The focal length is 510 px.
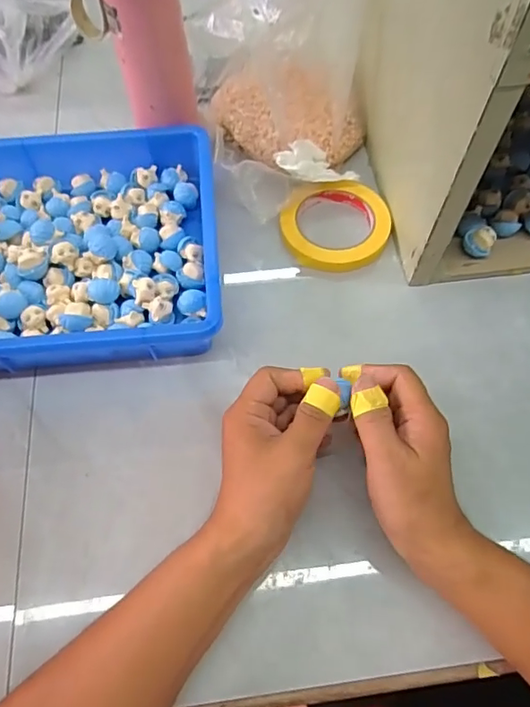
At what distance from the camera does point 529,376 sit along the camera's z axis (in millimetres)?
454

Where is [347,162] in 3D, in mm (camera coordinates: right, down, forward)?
(92, -213, 574)

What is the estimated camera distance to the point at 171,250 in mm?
498

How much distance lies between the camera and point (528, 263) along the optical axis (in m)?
0.500

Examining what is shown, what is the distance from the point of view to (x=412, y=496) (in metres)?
0.328

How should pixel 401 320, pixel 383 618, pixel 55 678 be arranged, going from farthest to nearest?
1. pixel 401 320
2. pixel 383 618
3. pixel 55 678

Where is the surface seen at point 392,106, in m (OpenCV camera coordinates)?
(0.122, -0.237, 0.494)

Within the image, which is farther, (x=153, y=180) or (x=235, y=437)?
(x=153, y=180)

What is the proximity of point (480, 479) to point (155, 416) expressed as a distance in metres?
0.275

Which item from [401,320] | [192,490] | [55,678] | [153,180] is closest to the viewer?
[55,678]

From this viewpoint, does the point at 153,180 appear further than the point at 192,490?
Yes

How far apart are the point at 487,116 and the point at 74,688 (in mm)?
431

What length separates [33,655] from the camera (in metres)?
0.360

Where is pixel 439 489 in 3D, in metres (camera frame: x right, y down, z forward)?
(0.112, 0.087, 0.332)

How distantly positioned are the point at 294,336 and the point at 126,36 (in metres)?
0.299

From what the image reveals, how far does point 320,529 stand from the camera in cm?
40.7

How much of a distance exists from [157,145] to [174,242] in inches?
4.32

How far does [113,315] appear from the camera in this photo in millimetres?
465

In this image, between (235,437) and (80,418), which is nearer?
(235,437)

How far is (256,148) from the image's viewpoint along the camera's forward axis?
54.9cm

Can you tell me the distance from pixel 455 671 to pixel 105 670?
0.788 ft

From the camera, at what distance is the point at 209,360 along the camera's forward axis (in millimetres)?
464

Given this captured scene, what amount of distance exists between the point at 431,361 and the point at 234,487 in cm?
22.9
